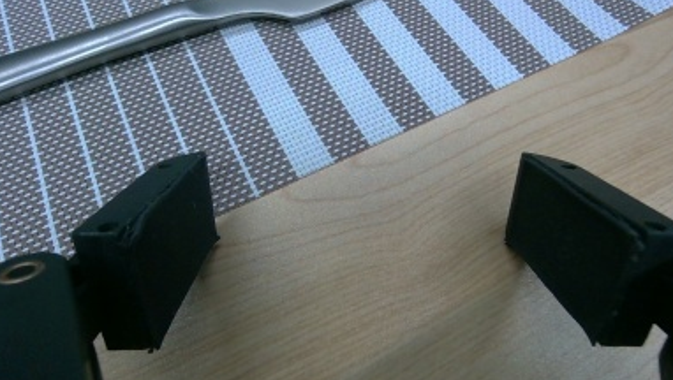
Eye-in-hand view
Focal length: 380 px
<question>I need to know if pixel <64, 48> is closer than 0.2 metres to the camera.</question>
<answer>Yes</answer>
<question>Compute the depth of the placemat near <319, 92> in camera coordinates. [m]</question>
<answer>0.119</answer>
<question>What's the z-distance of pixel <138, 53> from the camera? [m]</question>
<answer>0.125</answer>
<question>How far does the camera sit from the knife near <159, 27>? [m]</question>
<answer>0.123</answer>
